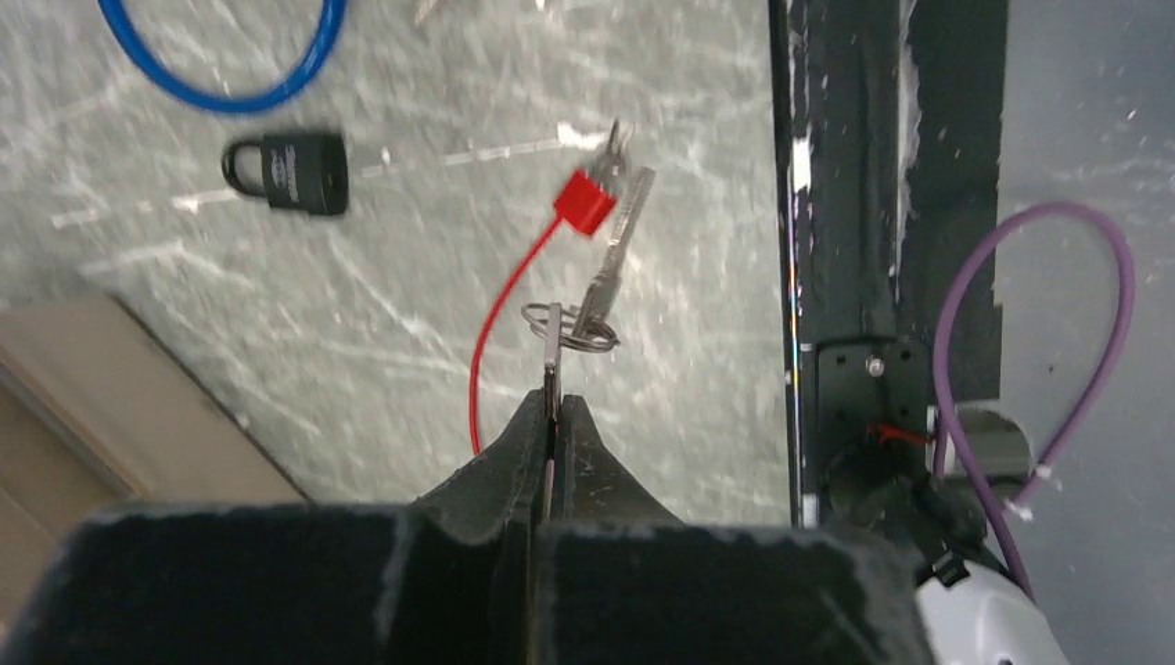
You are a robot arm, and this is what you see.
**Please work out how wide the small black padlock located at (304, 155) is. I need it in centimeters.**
It's about 4.9cm across.

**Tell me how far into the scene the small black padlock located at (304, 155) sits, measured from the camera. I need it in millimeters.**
It's roughly 389mm from the lens.

